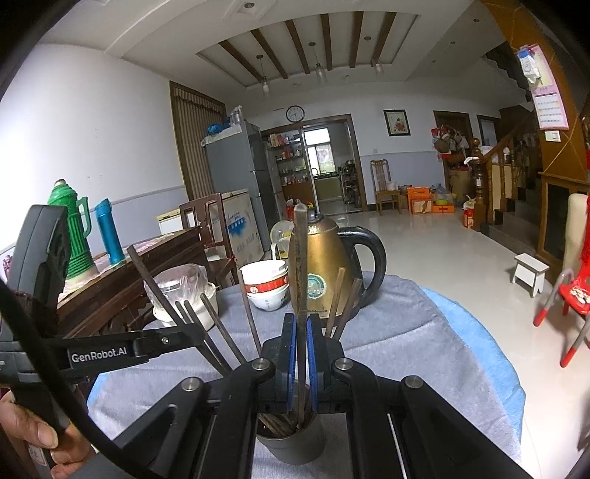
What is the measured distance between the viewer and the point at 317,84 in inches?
132.86

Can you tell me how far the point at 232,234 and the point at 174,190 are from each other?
2.860 ft

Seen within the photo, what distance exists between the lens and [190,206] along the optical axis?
1555 mm

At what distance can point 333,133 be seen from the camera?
4.10 meters

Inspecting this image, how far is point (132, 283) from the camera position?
0.56 meters

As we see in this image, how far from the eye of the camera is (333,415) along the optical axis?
26.0 cm

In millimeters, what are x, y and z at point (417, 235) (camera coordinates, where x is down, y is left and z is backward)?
(-297, -1494, -2563)

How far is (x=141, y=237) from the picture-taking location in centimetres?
160.7

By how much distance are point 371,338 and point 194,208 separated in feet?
5.18

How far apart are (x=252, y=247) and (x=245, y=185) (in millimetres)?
861

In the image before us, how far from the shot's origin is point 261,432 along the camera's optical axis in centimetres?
18.1

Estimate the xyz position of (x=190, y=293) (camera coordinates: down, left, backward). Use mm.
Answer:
(77, 245, -469)

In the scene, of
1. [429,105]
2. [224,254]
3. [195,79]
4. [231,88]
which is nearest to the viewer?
[224,254]

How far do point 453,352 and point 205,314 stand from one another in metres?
0.52

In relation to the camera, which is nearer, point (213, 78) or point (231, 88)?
point (213, 78)

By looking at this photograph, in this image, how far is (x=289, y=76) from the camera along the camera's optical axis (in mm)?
2898

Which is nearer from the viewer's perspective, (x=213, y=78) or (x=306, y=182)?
(x=213, y=78)
